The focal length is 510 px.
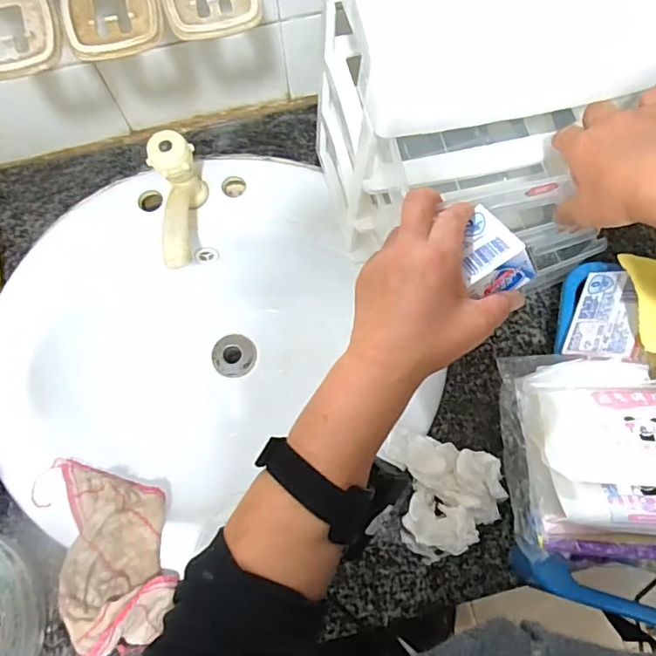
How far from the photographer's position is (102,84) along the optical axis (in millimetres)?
561

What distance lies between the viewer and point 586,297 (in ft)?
1.665

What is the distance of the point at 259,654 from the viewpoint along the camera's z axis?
0.850 ft

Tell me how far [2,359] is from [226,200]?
0.981ft

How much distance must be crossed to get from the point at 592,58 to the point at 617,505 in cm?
35.6

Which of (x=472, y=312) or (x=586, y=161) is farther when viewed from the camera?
(x=586, y=161)

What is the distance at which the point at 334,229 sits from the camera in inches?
23.21

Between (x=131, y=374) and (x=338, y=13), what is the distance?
1.465ft

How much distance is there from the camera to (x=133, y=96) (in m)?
0.586

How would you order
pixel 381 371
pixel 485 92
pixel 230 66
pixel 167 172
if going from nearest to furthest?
pixel 381 371 → pixel 485 92 → pixel 167 172 → pixel 230 66

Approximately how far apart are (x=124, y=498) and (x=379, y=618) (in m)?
0.269

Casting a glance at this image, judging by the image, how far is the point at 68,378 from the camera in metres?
0.564

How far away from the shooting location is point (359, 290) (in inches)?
14.26

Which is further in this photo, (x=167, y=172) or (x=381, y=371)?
(x=167, y=172)

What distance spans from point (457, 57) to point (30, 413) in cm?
53.9

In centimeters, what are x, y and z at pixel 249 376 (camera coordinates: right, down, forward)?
(-10.4, 6.4, 67.4)

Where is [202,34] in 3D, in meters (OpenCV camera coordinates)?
(-0.093, -0.218, 0.381)

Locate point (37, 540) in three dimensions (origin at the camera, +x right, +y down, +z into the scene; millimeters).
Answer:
(-281, 206, 496)

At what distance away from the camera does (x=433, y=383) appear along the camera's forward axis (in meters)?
0.534

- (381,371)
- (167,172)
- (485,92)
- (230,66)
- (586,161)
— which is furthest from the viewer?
(230,66)

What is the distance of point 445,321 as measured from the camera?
0.328m

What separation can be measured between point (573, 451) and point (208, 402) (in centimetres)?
42.6
